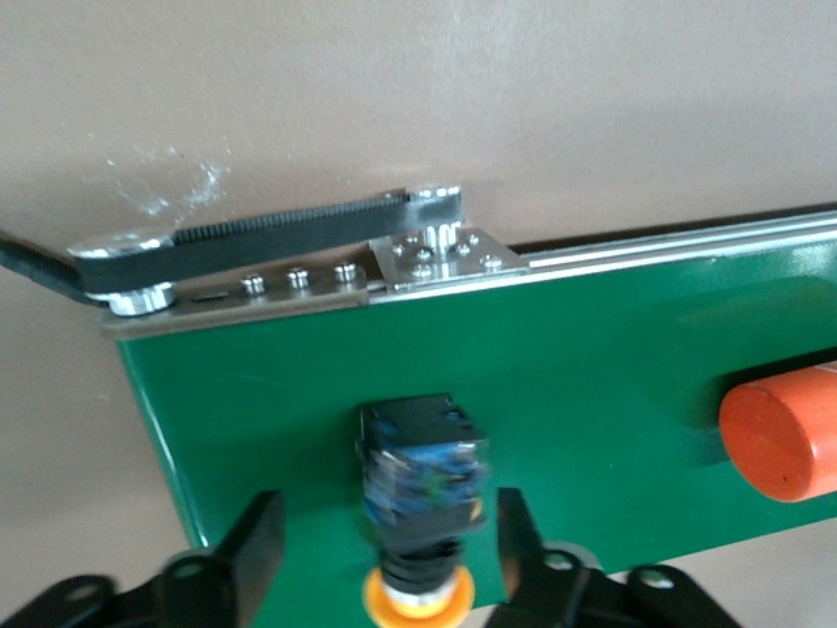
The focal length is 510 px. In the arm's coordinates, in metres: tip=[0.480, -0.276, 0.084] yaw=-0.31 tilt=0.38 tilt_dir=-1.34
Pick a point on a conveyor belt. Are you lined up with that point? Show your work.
Conveyor belt: pixel (590, 380)
Spot straight below the gripper: (390, 511)
Gap right in the image ≈ 0.080 m
Gap up in the image ≈ 0.026 m
Image right, in the arm's axes = (cos(yaw), sin(yaw)) = (cos(-0.31), sin(-0.31)) = (0.952, -0.305)
Image up, in the arm's axes = (-sin(yaw), cos(yaw)) = (0.305, 0.952)
Move = gap right * image right + gap up * image up = 0.080 * (0.952, -0.305) + 0.026 * (0.305, 0.952) = (0.084, 0.000) m
Goal = tip + move = (0.480, -0.276) + (0.084, 0.000) = (0.564, -0.276) m
Distance to move = sqrt(0.084^2 + 0.000^2) = 0.084 m
Lined up (within 0.02 m)? 0.084 >= 0.02, so no
